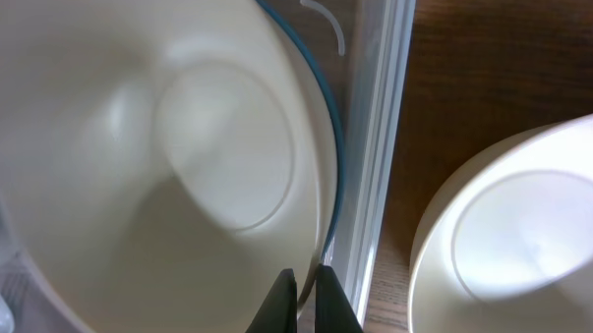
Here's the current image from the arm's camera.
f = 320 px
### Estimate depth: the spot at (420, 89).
18.4 cm

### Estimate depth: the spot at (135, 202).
19.9 cm

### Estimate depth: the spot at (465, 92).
18.1 cm

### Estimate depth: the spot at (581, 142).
16.0 cm

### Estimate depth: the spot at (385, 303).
21.2 cm

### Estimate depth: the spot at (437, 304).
19.9 cm

